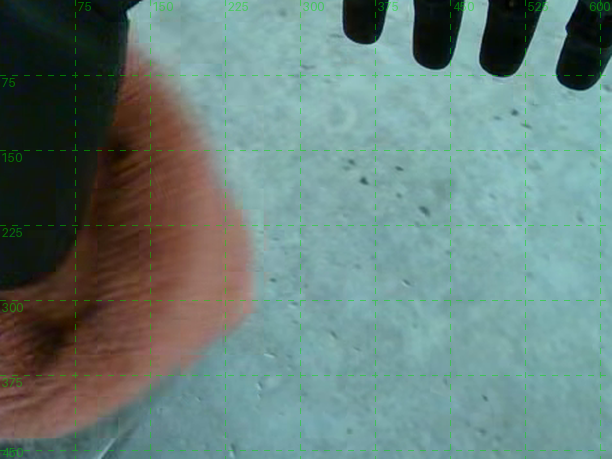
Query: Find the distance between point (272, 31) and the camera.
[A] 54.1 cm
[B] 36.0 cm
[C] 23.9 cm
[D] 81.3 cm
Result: A
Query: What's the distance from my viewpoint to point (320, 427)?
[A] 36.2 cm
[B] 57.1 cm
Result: B
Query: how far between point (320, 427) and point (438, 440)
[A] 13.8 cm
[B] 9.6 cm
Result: A
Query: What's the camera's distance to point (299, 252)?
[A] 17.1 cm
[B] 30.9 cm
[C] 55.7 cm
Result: C
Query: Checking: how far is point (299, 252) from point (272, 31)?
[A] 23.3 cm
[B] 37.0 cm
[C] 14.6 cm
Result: A
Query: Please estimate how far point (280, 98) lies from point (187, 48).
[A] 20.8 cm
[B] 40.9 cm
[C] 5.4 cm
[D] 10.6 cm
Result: D
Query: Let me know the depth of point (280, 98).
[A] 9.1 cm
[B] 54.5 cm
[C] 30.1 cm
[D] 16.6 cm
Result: B
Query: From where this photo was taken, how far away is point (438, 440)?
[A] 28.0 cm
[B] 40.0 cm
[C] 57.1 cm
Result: C
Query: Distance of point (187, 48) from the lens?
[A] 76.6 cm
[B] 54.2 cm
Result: B
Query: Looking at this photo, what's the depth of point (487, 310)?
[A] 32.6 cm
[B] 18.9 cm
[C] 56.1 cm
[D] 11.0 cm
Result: C
